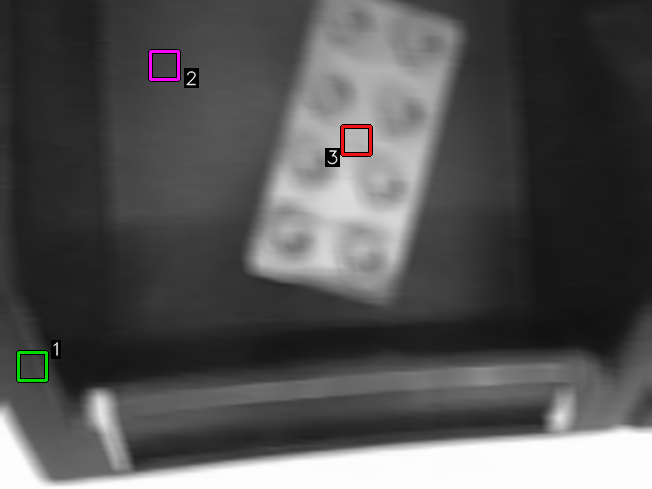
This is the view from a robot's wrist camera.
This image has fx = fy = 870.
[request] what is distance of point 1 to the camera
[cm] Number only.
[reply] 14.4
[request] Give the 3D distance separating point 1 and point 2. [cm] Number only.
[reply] 8.7
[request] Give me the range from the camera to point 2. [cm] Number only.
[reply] 20.6
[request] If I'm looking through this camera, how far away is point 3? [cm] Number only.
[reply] 18.8
